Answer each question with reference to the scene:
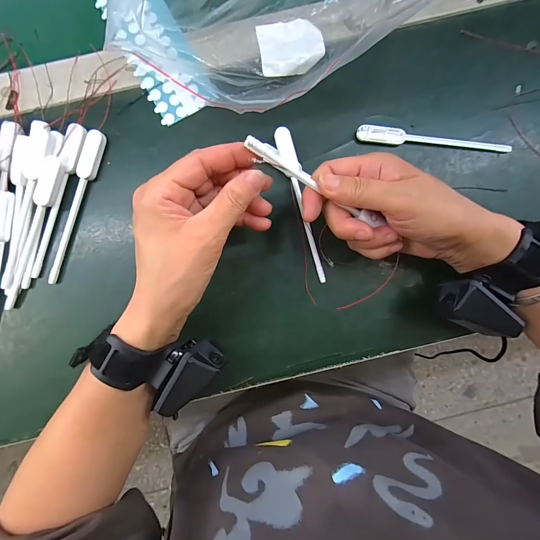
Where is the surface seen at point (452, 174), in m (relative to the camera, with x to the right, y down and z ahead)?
(0.172, -0.090, 0.286)

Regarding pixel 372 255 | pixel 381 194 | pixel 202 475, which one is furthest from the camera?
pixel 202 475

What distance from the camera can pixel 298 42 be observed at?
26.8 cm

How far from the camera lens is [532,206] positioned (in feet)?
0.945

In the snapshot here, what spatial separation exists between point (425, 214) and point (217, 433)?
1.201 feet

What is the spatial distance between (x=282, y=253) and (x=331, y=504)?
0.675 ft

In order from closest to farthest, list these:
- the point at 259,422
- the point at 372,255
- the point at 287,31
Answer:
the point at 372,255 → the point at 287,31 → the point at 259,422

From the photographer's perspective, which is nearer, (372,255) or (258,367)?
(372,255)

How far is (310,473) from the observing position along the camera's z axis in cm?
25.7

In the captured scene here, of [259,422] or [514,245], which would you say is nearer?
[514,245]

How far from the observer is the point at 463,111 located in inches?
11.26

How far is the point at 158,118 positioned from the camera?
286 millimetres

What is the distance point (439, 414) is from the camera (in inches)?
39.41

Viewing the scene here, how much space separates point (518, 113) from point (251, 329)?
1.064ft

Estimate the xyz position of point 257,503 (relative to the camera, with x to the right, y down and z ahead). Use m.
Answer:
(-0.010, 0.179, 0.231)

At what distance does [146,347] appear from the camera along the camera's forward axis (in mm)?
208

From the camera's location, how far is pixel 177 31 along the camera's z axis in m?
0.285

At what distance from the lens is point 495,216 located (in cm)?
21.6

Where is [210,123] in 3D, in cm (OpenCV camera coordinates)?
(-5.7, -13.9, 28.6)

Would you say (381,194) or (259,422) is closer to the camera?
(381,194)

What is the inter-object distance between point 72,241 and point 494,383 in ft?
4.139

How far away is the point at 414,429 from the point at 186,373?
24.3 cm

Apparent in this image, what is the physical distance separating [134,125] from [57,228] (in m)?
0.121
